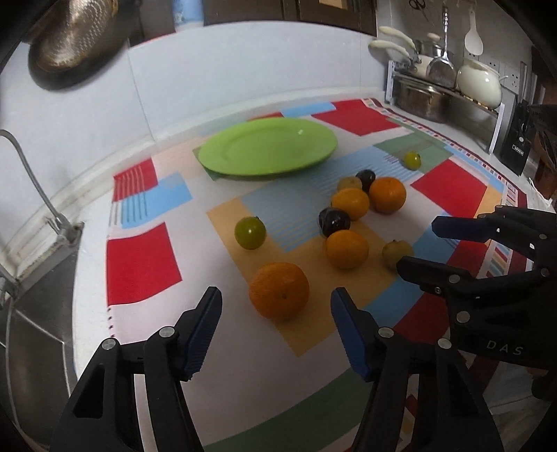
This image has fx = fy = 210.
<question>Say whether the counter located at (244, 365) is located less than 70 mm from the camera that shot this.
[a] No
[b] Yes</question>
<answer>a</answer>
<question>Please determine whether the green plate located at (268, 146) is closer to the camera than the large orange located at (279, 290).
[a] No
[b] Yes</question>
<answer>a</answer>
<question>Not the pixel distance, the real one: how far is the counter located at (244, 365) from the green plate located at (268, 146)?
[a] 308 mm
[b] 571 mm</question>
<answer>a</answer>
